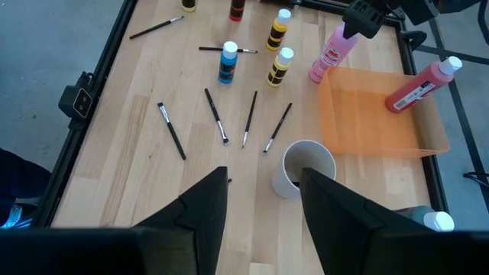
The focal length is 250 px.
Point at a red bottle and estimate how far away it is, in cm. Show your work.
Location: (420, 85)
Opposite edges: (417, 74), (429, 92)
Size in the image = sqrt((429 - 417)^2 + (92 - 74)^2) = 22 px
Actual size: about 4.4 cm
Distance from the camera = focal length * actual size / size in the image = 250 * 4.4 / 22 = 50.0 cm
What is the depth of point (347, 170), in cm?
52.4
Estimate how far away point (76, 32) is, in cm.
153.1
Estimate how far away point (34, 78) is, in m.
1.368
